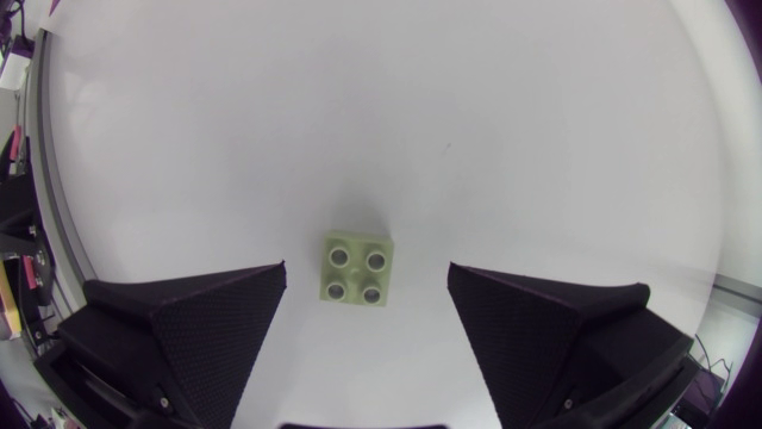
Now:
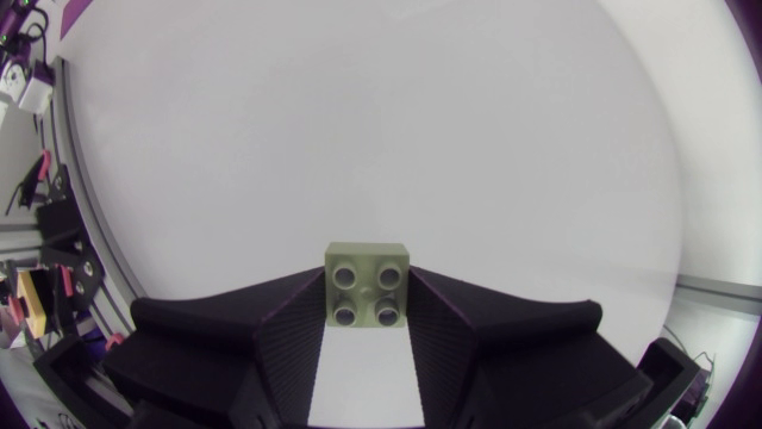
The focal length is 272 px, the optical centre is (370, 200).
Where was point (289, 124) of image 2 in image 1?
[268, 45]
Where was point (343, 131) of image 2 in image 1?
[348, 50]
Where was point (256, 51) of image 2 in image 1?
out of view
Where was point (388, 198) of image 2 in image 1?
[420, 150]
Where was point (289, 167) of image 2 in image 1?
[264, 104]
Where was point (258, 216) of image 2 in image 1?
[218, 180]
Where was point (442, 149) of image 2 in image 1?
[498, 82]
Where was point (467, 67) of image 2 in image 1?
out of view
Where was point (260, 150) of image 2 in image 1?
[224, 85]
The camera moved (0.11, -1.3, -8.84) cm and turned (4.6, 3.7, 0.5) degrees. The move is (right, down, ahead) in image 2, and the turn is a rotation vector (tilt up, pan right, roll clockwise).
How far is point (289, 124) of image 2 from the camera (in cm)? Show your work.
In image 1: (268, 45)
Lens distortion: too large to triangulate
Depth ~ 22.4 cm
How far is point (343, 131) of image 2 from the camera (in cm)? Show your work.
In image 1: (348, 50)
Lens distortion: too large to triangulate
Depth ~ 22.8 cm
